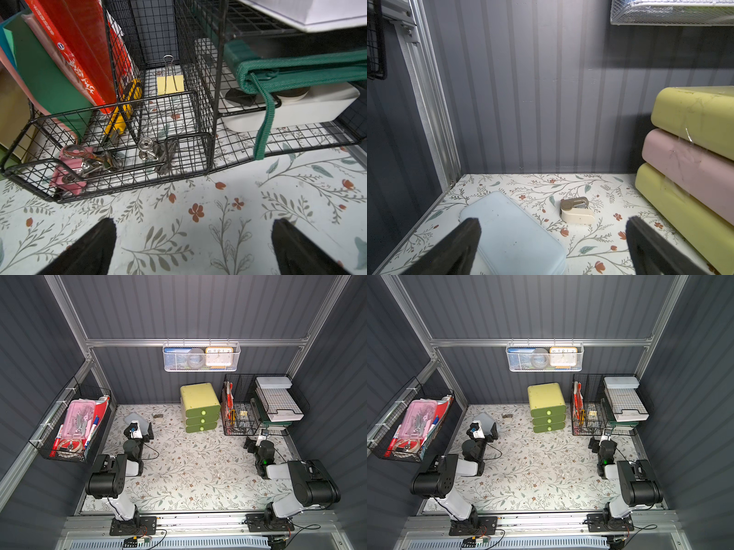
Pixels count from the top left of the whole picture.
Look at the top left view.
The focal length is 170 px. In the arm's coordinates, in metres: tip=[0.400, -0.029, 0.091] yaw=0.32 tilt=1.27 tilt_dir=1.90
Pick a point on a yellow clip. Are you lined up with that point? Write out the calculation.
Yellow clip: pixel (170, 84)
Where the gripper would land if lowered straight down: (200, 260)
Gap right in the image ≈ -0.051 m
Gap up in the image ≈ 0.252 m
Image right, in the arm's axes = (cos(yaw), sin(yaw)) = (cos(0.32), sin(0.32)) = (0.949, 0.315)
Image up, in the arm's axes = (-sin(yaw), cos(yaw)) = (-0.315, 0.949)
Move = gap right × image right + gap up × image up = -0.051 × (0.949, 0.315) + 0.252 × (-0.315, 0.949) = (-0.128, 0.223) m
New position = tip + move = (0.400, -0.029) + (-0.128, 0.223) = (0.272, 0.194) m
Distance to move = √((-0.128)² + 0.223²) = 0.257 m
Lined up (within 0.02 m)? 0.257 ≥ 0.02, so no
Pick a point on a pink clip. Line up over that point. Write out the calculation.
Pink clip: pixel (69, 174)
Where the gripper would land if lowered straight down: (200, 260)
Gap right in the image ≈ -0.141 m
Gap up in the image ≈ 0.066 m
Image right, in the arm's axes = (cos(yaw), sin(yaw)) = (cos(0.32), sin(0.32)) = (0.949, 0.315)
Image up, in the arm's axes = (-sin(yaw), cos(yaw)) = (-0.315, 0.949)
Move = gap right × image right + gap up × image up = -0.141 × (0.949, 0.315) + 0.066 × (-0.315, 0.949) = (-0.155, 0.018) m
New position = tip + move = (0.400, -0.029) + (-0.155, 0.018) = (0.245, -0.011) m
Distance to move = √((-0.155)² + 0.018²) = 0.156 m
Lined up before the move (within 0.02 m)? 0.156 ≥ 0.02, so no
